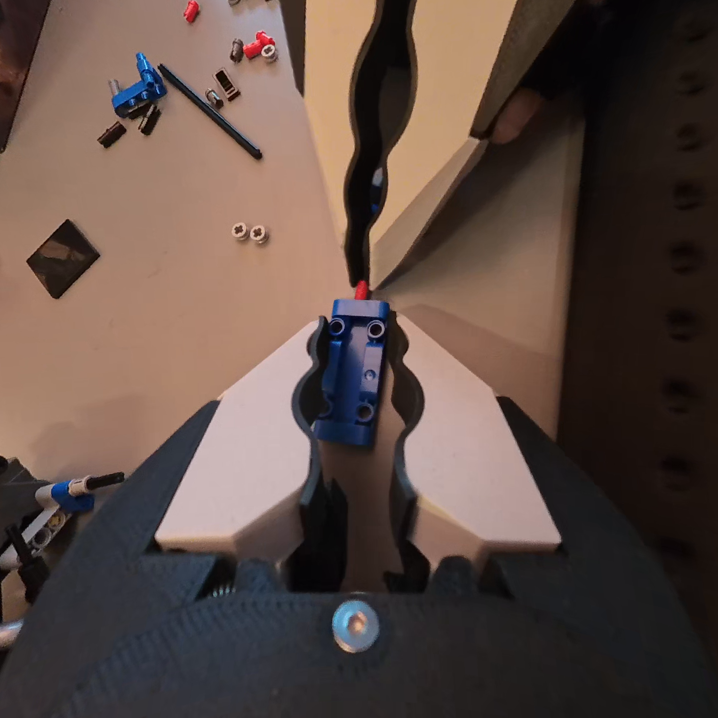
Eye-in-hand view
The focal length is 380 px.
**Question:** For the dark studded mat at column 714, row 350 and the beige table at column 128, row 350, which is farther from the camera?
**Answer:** The beige table, by depth.

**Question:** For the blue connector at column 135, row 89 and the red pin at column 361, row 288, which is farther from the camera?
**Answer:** The blue connector, by depth.

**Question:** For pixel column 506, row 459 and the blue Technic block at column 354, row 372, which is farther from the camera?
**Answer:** The blue Technic block at column 354, row 372, by depth.

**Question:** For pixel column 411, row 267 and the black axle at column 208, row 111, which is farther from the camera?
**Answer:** The black axle at column 208, row 111, by depth.

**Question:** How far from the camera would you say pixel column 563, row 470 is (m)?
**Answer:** The camera is 0.075 meters from pixel column 563, row 470.

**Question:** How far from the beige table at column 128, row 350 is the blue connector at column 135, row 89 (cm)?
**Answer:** Somewhere around 14.6 centimeters.

